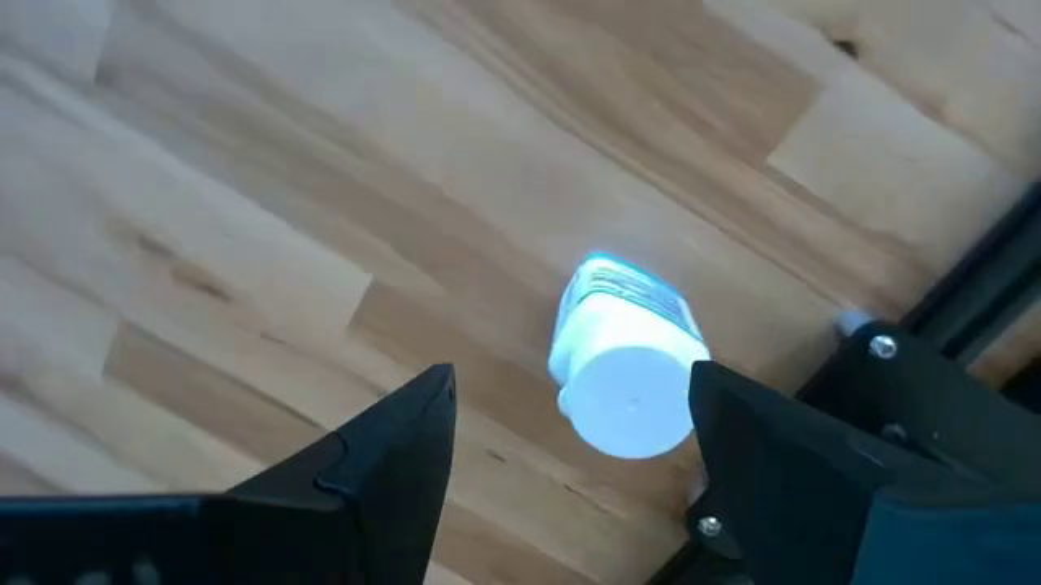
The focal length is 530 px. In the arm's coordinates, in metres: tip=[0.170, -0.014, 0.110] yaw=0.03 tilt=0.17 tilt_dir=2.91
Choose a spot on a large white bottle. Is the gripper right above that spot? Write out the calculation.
Large white bottle: at (623, 361)
Where the gripper would land: (596, 279)
Offset right in the image ≈ 0.011 m
Offset up in the image ≈ -0.013 m
Image right, in the arm's axes = (cos(yaw), sin(yaw)) = (cos(0.03), sin(0.03)) = (1.000, 0.030)
Image up, in the arm's axes = (-sin(yaw), cos(yaw)) = (-0.030, 1.000)
Move = offset right * image right + offset up * image up = 0.011 * (1.000, 0.030) + (-0.013) * (-0.030, 1.000) = (0.011, -0.013) m
Target = tip + move = (0.170, -0.014) + (0.011, -0.013) = (0.181, -0.027) m
Distance to move = sqrt(0.011^2 + (-0.013)^2) = 0.017 m
Lined up (within 0.02 m)? 0.017 < 0.02, so yes
